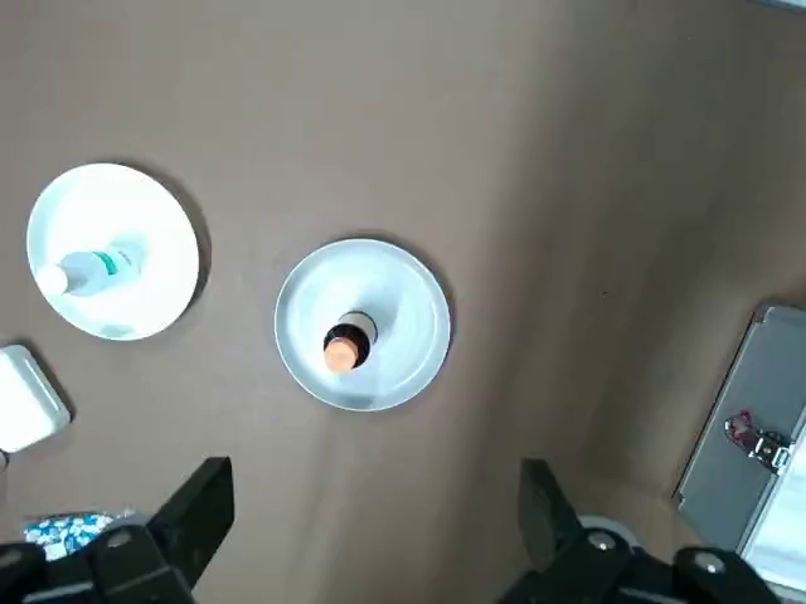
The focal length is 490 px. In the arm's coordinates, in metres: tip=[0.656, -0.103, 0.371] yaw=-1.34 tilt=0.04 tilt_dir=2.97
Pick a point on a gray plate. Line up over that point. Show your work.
Gray plate: pixel (406, 278)
Where the gripper would land: (408, 299)
Error right in the image: about -0.003 m
Error up in the image: about 0.023 m
Image right, in the arm's axes = (cos(yaw), sin(yaw)) = (cos(-1.34), sin(-1.34)) = (0.229, -0.973)
Image up, in the arm's axes = (-sin(yaw), cos(yaw)) = (0.973, 0.229)
Move = error right * image right + error up * image up = -0.003 * (0.229, -0.973) + 0.023 * (0.973, 0.229) = (0.022, 0.008) m
New position = tip + move = (0.656, -0.103) + (0.022, 0.008) = (0.678, -0.095) m
Distance to move = sqrt(0.022^2 + 0.008^2) = 0.023 m
Lined up before moving (within 0.02 m)? 0.023 >= 0.02, so no
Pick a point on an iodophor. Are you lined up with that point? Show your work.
Iodophor: pixel (351, 341)
Where the gripper would land: (408, 299)
Error right in the image: about -0.049 m
Error up in the image: about -0.024 m
Image right, in the arm's axes = (cos(yaw), sin(yaw)) = (cos(-1.34), sin(-1.34)) = (0.229, -0.973)
Image up, in the arm's axes = (-sin(yaw), cos(yaw)) = (0.973, 0.229)
Move = error right * image right + error up * image up = -0.049 * (0.229, -0.973) + (-0.024) * (0.973, 0.229) = (-0.035, 0.042) m
New position = tip + move = (0.656, -0.103) + (-0.035, 0.042) = (0.621, -0.061) m
Distance to move = sqrt((-0.035)^2 + 0.042^2) = 0.055 m
Lined up (within 0.02 m)? 0.055 >= 0.02, so no
